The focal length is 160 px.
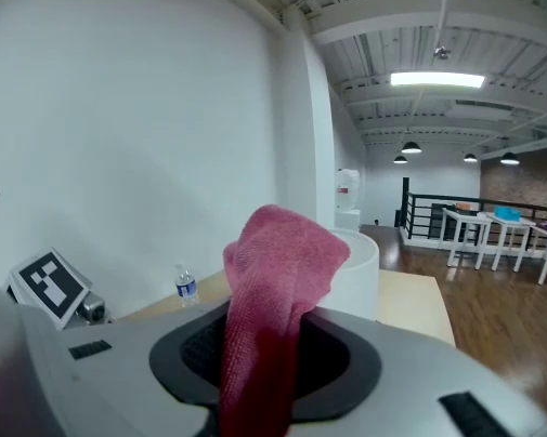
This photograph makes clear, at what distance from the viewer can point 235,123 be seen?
0.844 m

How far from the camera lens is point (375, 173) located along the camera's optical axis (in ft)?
15.589

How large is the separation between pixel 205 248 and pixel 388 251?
3.039 m

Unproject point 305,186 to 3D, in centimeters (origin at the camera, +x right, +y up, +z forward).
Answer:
(25.3, 24.9, 124.9)

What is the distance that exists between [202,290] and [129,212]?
0.444 m

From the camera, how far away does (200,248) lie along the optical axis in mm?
740

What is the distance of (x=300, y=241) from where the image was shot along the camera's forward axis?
93 millimetres

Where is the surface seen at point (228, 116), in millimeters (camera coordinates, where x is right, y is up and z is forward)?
(-248, 565, 795)

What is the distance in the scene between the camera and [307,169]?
1.215 metres

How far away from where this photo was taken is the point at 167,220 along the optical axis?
1.959 feet

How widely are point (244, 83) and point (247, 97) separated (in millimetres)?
98

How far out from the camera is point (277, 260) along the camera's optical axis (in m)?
0.086

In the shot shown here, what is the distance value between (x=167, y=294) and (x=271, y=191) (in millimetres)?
896

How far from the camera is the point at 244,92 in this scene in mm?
863

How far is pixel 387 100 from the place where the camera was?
2.362 metres

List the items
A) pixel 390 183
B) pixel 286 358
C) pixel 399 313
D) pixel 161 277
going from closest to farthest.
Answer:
pixel 286 358 < pixel 399 313 < pixel 161 277 < pixel 390 183

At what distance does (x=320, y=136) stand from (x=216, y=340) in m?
1.416

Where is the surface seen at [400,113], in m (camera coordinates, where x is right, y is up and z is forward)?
(3.273, 2.698, 3.165)

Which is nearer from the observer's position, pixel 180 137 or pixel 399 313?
pixel 399 313

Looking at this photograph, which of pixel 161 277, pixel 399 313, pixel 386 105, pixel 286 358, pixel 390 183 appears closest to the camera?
pixel 286 358

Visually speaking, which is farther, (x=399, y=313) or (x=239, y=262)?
(x=399, y=313)

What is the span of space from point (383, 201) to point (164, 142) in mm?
5699
